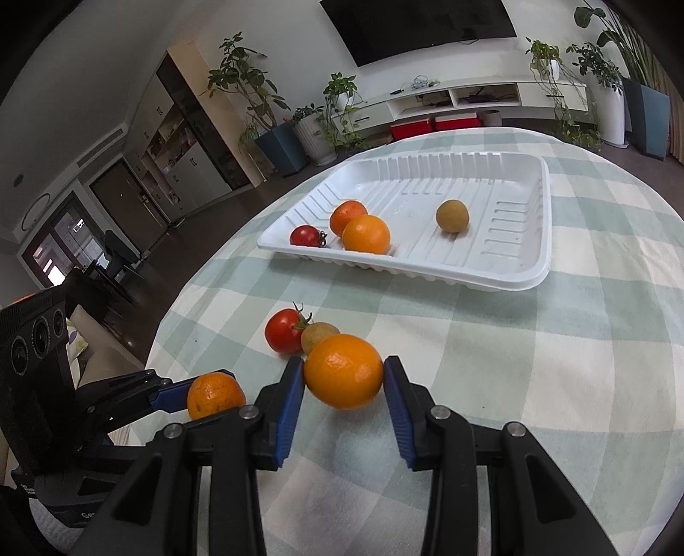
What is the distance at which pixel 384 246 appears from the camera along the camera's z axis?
7.86 inches

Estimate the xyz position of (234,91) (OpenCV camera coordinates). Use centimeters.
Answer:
(-111.2, -210.0, 190.7)

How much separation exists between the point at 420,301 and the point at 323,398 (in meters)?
0.096

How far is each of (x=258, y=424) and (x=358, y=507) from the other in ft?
0.258

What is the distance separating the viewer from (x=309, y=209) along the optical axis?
0.321 metres

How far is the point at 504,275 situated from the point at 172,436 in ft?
0.525

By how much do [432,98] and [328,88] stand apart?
85.9 cm

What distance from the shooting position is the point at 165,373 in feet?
0.829

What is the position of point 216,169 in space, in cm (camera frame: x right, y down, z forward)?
(-167.8, -168.3, 289.9)

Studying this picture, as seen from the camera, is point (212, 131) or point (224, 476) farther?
point (212, 131)

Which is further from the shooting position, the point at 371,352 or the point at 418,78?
the point at 418,78

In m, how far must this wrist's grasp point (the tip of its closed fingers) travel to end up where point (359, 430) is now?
0.039

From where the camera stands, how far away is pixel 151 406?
0.126 m

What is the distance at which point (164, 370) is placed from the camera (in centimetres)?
25.6

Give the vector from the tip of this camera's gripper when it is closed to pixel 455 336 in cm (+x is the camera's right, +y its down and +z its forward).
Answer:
(6.6, -1.3, 1.5)

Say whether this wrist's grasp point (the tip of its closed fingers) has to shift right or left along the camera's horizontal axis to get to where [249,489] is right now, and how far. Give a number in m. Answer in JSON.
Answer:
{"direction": "left", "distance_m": 0.025}

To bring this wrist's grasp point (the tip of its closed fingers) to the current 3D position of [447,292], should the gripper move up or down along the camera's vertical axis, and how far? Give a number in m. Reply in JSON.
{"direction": "up", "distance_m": 0.039}

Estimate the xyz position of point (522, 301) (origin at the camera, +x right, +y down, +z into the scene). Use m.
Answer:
(0.111, 0.003, 0.135)

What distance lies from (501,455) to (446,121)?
217.6cm

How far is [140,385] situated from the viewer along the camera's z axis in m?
0.131

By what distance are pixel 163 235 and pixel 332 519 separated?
225.23 inches

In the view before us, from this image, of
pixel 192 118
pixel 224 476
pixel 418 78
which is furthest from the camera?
pixel 192 118

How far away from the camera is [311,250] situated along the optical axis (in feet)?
0.708

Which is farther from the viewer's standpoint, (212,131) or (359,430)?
(212,131)

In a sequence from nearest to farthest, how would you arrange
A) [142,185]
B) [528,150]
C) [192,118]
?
[528,150]
[192,118]
[142,185]

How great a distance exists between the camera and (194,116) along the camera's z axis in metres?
2.240

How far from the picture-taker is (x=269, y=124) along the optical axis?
2.249 meters
